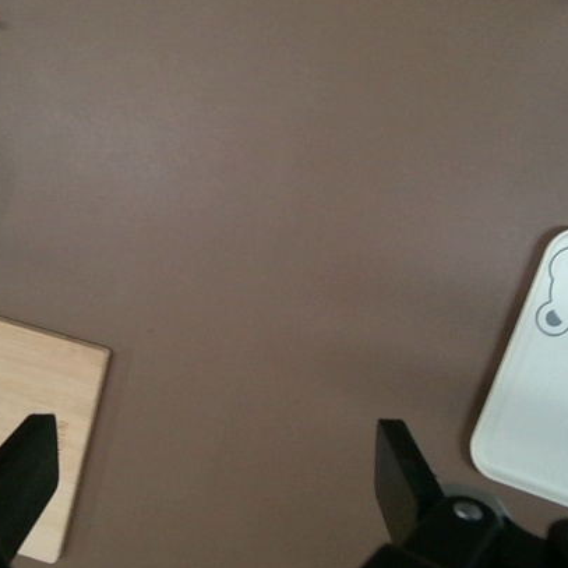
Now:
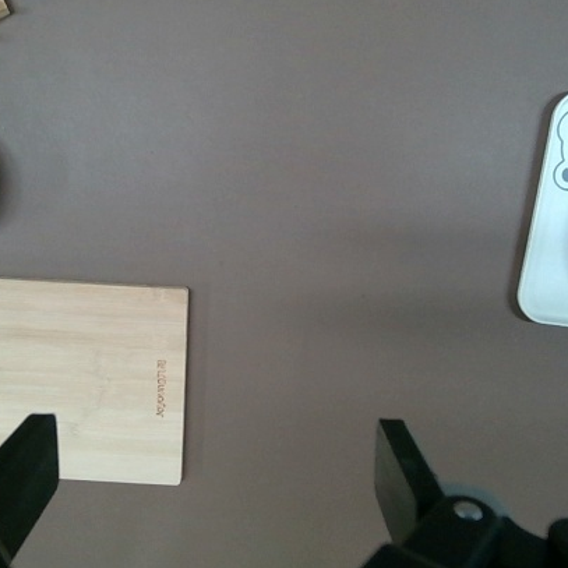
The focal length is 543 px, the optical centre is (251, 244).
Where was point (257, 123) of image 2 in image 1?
[219, 190]
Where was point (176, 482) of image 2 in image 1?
[53, 559]
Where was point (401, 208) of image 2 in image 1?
[358, 315]
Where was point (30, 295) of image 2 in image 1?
out of view
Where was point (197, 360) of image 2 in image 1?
[103, 430]
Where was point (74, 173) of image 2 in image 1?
[17, 202]
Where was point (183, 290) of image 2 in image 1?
[102, 352]
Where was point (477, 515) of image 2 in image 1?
on the gripper
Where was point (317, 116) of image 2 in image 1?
[285, 196]
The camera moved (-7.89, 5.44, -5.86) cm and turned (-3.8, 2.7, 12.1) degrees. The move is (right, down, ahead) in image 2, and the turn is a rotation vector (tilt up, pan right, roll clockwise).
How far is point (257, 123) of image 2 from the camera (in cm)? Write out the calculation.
Same point in image 1: (219, 190)
Lens distortion: small
With the camera's turn undone = (219, 190) rotated by (3.8, -2.7, -12.1) degrees = (178, 164)
Parallax in x = 178 - 257 = -79 px
Pixels from centre = 178 - 251 = -73 px
Depth = (focal length * move right - pixels from centre * move ahead) / parallax = (543 * (-7.89) - (-73) * (-5.86)) / (-79) = (-4284.27 - 427.78) / (-79) = -4712.05 / (-79) = 59.6 cm
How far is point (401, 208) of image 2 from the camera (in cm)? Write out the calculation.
Same point in image 1: (358, 315)
Lens distortion: small
With the camera's turn undone = (358, 315) rotated by (3.8, -2.7, -12.1) degrees = (340, 257)
Parallax in x = 340 - 401 = -61 px
Pixels from centre = 340 - 251 = 89 px
Depth = (focal length * move right - pixels from centre * move ahead) / parallax = (543 * (-7.89) - 89 * (-5.86)) / (-61) = (-4284.27 - (-521.54)) / (-61) = -3762.73 / (-61) = 61.7 cm
